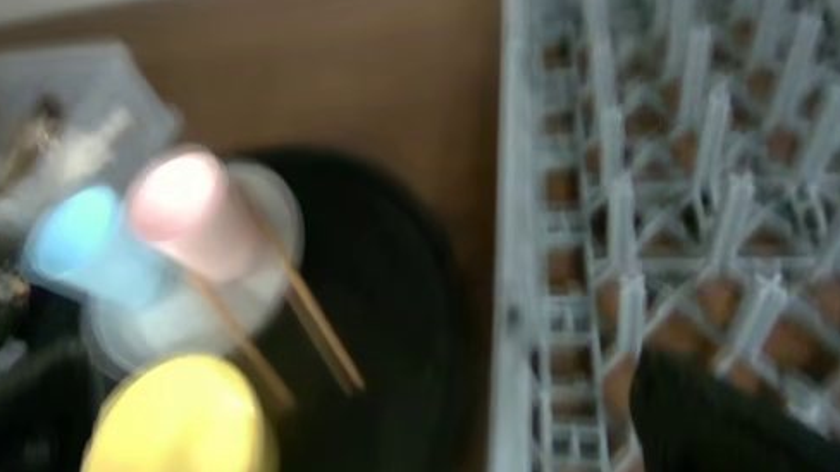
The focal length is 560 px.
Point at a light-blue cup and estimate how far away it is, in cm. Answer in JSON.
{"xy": [88, 260], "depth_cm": 39.2}
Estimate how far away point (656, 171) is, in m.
0.371
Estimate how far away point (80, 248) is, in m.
0.421
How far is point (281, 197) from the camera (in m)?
0.468
